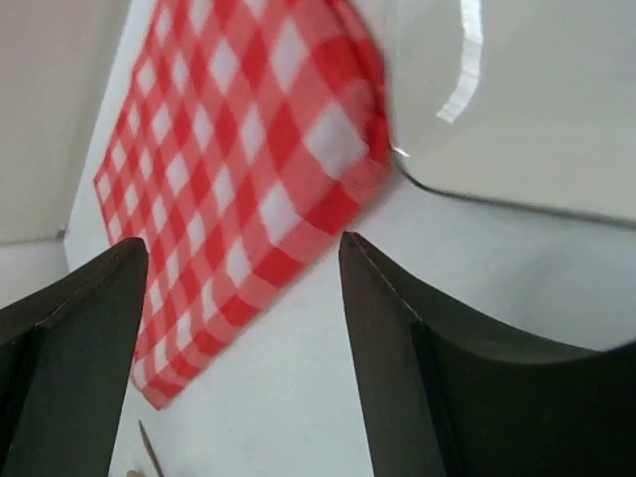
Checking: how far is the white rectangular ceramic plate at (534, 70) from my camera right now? Approximately 18.7cm.
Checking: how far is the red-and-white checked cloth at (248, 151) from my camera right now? Approximately 32.8cm.
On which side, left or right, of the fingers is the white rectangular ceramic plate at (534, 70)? Right for the white rectangular ceramic plate at (534, 70).
